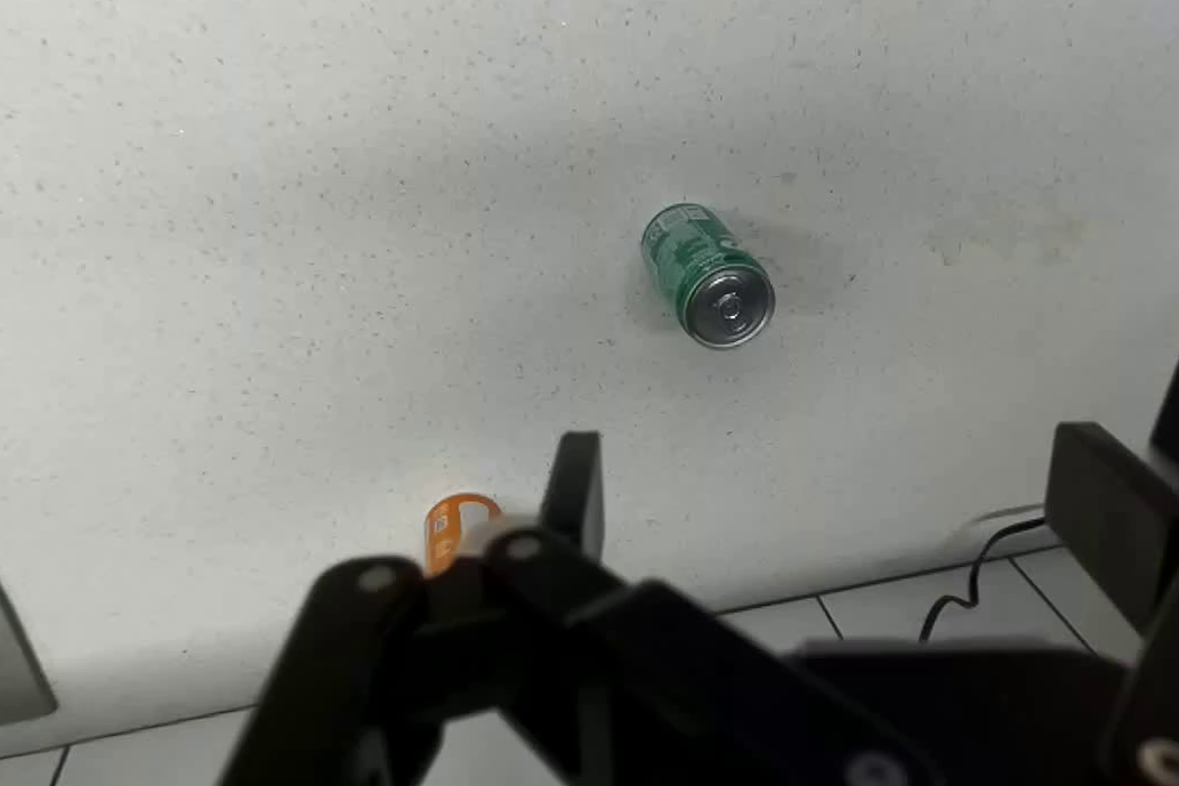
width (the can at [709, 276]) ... 5.1 cm
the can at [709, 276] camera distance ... 45.9 cm
